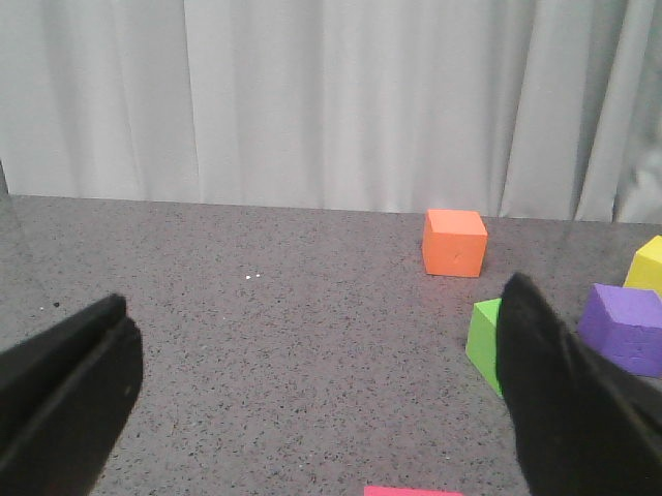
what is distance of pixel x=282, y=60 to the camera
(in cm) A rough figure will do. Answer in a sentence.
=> Pixel x=282, y=60 is at a depth of 67 cm.
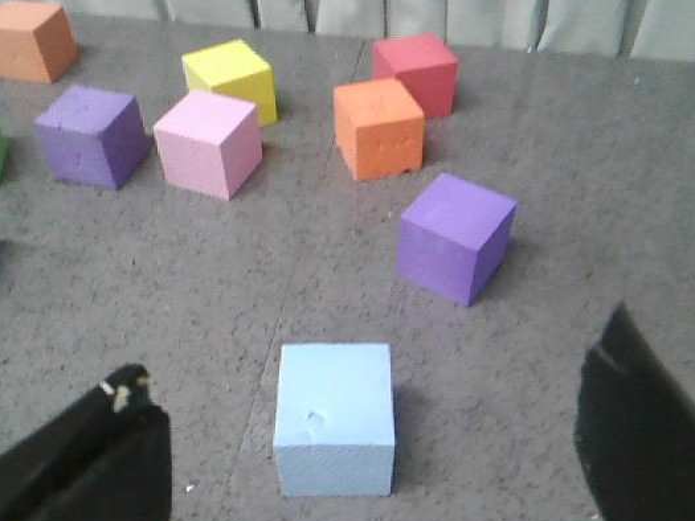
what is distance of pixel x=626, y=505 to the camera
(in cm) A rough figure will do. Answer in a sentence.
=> Pixel x=626, y=505 is at a depth of 10 cm.
